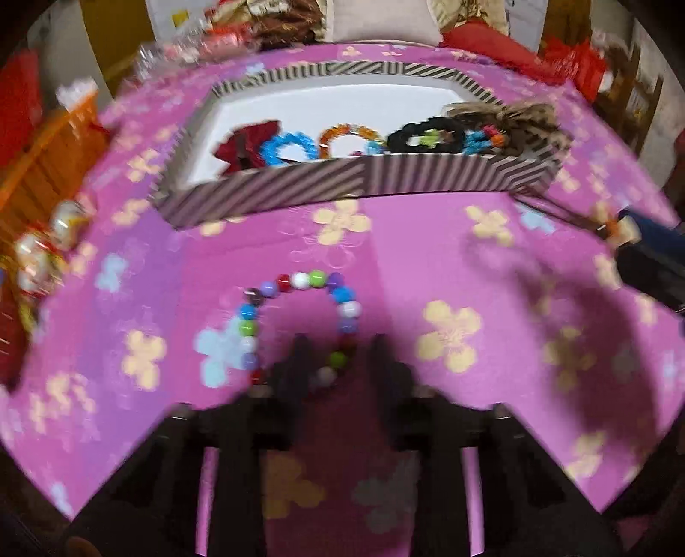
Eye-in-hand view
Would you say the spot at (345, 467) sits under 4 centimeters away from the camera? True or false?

False.

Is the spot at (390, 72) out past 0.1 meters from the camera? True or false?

True.

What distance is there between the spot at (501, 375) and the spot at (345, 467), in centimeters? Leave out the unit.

9.4

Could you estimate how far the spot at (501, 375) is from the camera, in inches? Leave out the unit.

4.6

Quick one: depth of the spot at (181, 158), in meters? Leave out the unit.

0.180

